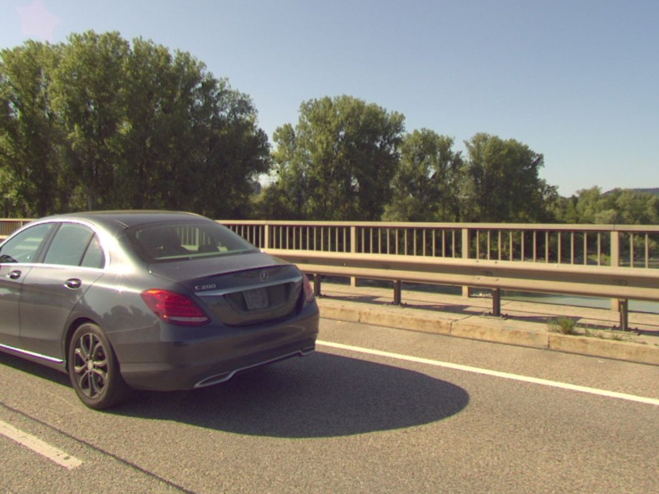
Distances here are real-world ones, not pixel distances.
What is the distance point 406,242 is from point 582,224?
245 centimetres

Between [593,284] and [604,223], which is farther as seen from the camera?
[604,223]

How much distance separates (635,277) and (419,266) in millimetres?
2288

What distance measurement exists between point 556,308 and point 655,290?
177 cm

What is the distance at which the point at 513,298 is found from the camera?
833cm

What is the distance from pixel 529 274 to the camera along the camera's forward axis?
22.1 feet

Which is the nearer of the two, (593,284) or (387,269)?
(593,284)

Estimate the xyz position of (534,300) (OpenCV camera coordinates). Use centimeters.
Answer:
(258, 65, 814)

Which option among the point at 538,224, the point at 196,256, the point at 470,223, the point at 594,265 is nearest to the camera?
the point at 196,256

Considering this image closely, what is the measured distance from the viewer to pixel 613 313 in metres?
7.30

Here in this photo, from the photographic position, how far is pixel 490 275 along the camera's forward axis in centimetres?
701

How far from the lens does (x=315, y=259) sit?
4.69m

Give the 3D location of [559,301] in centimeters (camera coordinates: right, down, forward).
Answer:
(290, 66, 814)

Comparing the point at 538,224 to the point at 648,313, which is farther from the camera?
the point at 538,224

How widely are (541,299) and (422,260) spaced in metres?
1.86

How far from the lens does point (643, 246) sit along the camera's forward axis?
23.9 feet

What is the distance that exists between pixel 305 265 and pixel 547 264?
317cm

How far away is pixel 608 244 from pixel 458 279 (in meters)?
1.87

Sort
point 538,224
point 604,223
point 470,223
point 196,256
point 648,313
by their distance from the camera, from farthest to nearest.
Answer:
1. point 470,223
2. point 538,224
3. point 604,223
4. point 648,313
5. point 196,256

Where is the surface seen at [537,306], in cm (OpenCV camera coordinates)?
(253, 69, 783)

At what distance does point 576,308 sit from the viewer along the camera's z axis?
7.54 metres

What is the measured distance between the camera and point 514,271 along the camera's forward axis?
690cm

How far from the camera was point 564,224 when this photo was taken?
7862 millimetres
